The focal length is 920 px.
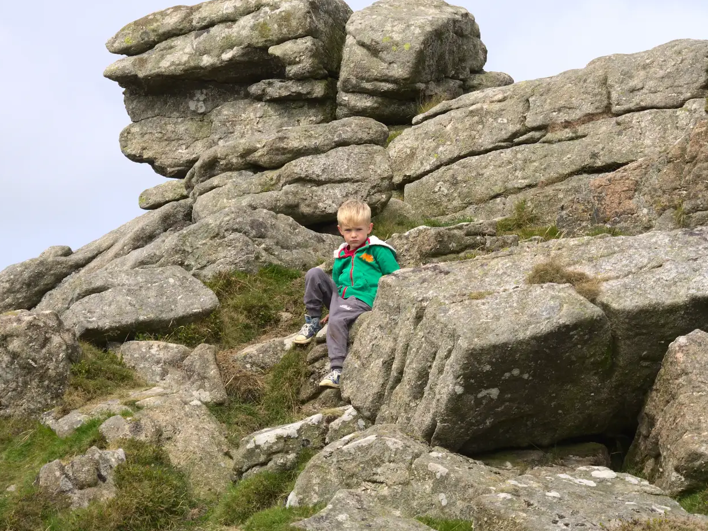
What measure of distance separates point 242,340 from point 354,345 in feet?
12.4

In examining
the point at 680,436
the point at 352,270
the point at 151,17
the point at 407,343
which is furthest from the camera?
the point at 151,17

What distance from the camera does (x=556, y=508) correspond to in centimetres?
1014

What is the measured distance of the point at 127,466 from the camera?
13.6 m

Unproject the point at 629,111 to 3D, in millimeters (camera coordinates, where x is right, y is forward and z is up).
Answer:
(7235, 24410, 4042)

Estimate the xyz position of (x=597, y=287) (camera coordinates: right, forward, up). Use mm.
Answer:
(3376, 12900, -310)

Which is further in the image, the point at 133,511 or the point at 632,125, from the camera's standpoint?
the point at 632,125

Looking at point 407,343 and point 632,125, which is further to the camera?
point 632,125

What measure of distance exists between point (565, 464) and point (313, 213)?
13.0 m

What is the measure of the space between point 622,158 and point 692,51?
3567 millimetres

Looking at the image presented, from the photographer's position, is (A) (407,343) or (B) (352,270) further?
(B) (352,270)

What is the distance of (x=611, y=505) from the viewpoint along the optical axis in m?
10.5

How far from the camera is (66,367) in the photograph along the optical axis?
1662cm

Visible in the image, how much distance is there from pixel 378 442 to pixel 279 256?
9918 mm

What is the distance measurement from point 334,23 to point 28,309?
14078 mm

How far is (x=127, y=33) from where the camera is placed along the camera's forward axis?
32.1 metres

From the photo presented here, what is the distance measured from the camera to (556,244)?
1485 centimetres

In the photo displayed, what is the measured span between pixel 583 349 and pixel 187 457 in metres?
6.24

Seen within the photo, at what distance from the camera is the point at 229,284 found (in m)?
20.4

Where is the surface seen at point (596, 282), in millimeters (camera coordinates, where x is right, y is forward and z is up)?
(3420, 13127, -235)

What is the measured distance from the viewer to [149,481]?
43.5ft

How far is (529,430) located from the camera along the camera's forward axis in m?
13.1

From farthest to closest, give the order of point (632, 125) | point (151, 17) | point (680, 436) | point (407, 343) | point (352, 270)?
point (151, 17) → point (632, 125) → point (352, 270) → point (407, 343) → point (680, 436)
